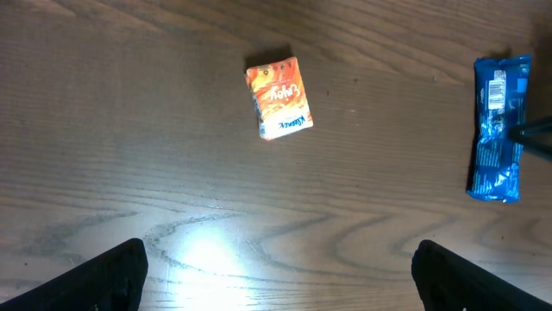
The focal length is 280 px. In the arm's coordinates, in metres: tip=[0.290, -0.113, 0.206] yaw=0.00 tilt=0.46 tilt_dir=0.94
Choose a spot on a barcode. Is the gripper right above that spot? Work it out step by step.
Barcode: at (497, 85)
Where the gripper would land: (221, 169)
Gap right in the image ≈ 0.343 m
Gap up in the image ≈ 0.103 m
Image right, in the arm's axes = (cos(yaw), sin(yaw)) = (cos(0.00), sin(0.00)) = (1.000, 0.000)
Image up, in the arm's axes = (-sin(yaw), cos(yaw)) = (0.000, 1.000)
Move = gap right × image right + gap up × image up = 0.343 × (1.000, 0.000) + 0.103 × (0.000, 1.000) = (0.343, 0.103) m
Goal = tip + move = (0.290, -0.113) + (0.343, 0.103) = (0.633, -0.010) m
Distance to move = √(0.343² + 0.103²) = 0.358 m
Lined up (within 0.02 m)? 0.358 ≥ 0.02, so no
